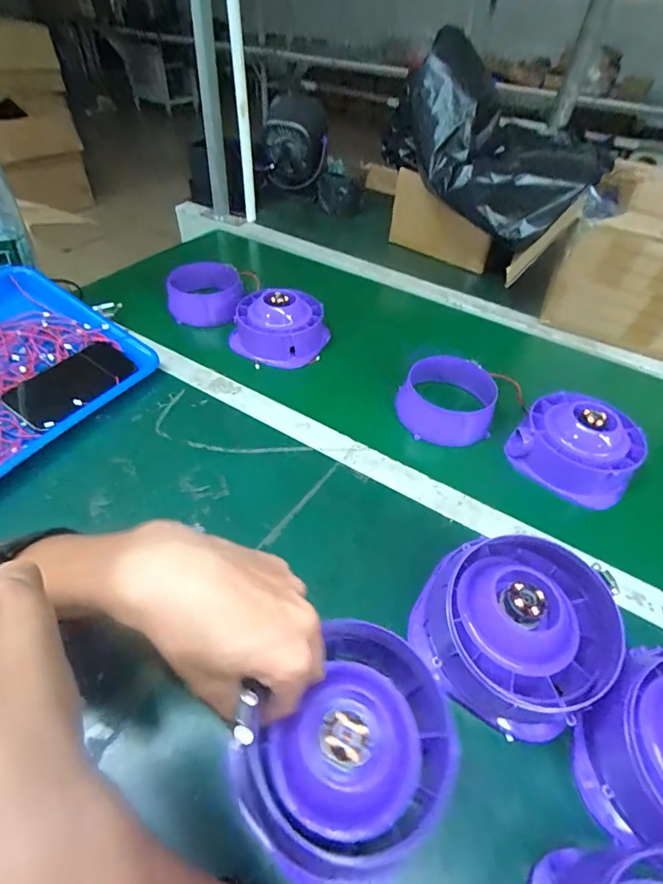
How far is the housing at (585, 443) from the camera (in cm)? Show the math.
Edge pixels: (525, 414), (631, 479)
Actual size: about 14.8 cm
Size in the image = sqrt((631 - 525)^2 + (479 - 414)^2) = 124 px
Focal length: about 430 px
Distance from the camera = focal length * actual size / size in the image = 430 * 14.8 / 124 = 51.3 cm
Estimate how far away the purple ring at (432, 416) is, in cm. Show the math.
Edge pixels: (394, 402), (497, 402)
Actual size: about 13.5 cm
Size in the image = 497 - 394 = 103 px
Distance from the camera = focal length * actual size / size in the image = 430 * 13.5 / 103 = 56.4 cm
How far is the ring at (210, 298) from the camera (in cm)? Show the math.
Edge pixels: (166, 293), (244, 293)
Actual size: about 13.0 cm
Size in the image = 244 - 166 = 78 px
Distance from the camera = focal length * actual size / size in the image = 430 * 13.0 / 78 = 71.7 cm
